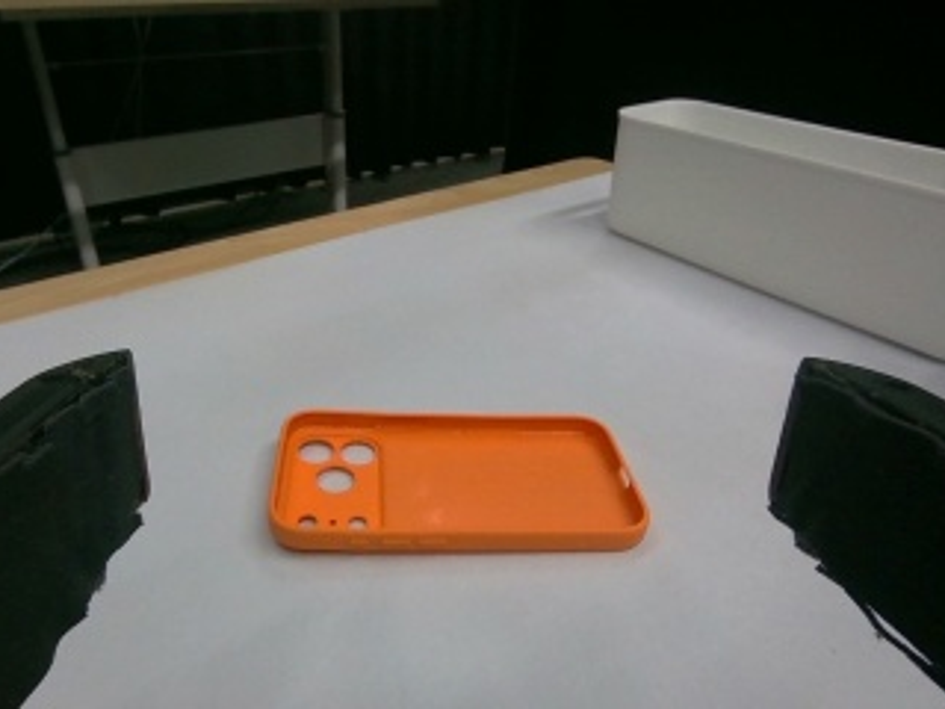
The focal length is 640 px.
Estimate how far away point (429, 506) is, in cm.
26.7
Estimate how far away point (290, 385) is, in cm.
34.2
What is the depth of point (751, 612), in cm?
23.0
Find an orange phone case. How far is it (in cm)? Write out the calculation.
Pixel: (453, 483)
Opposite edges: (273, 481), (633, 481)
Size in pixels = 633 - 273 = 360 px
Actual size ≈ 15.5 cm
Distance from the camera = focal length × actual size / size in pixels = 640 × 15.5 / 360 = 27.6 cm
